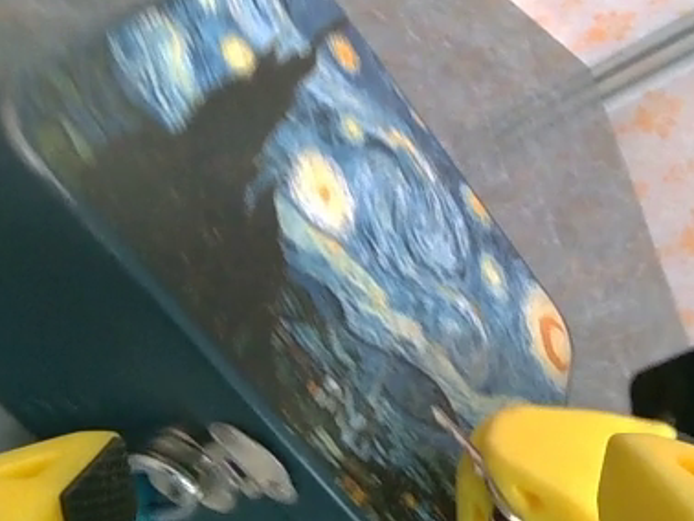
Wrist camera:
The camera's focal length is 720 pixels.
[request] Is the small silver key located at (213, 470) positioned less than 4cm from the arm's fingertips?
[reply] no
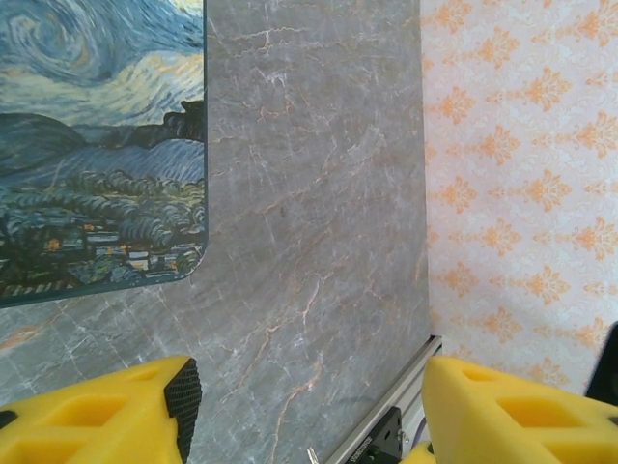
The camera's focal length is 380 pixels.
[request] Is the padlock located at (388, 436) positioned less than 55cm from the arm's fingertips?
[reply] yes
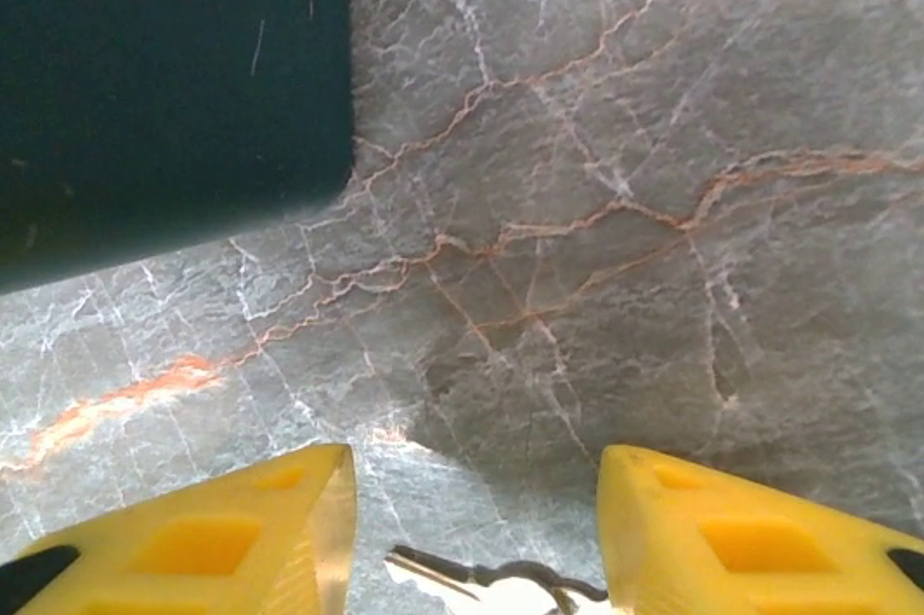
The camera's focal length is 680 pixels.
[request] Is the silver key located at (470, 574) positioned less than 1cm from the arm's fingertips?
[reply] no
